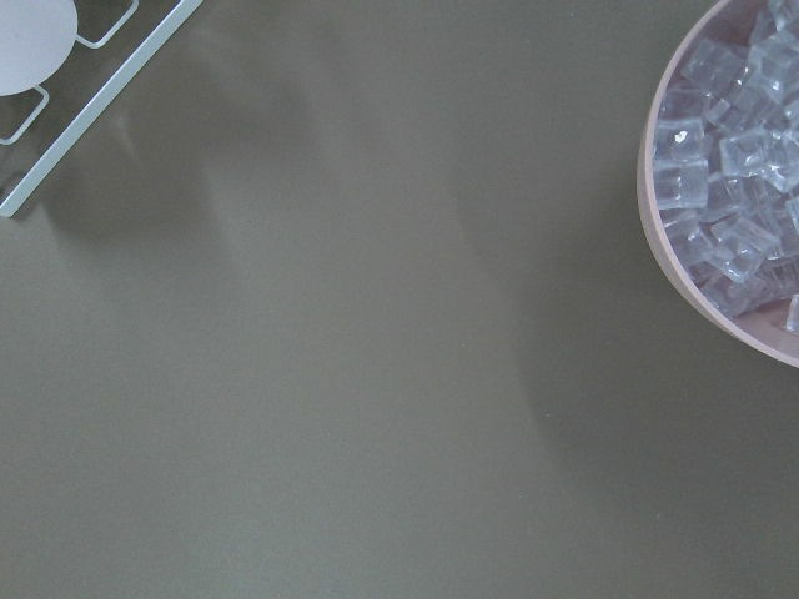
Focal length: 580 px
At what distance from the camera does the ice seen at x=681, y=181 appear? Report lengths in millimetres.
about 280 millimetres

What does the ice seen at x=681, y=181 measure across? Report lengths in millimetres.
about 27 millimetres

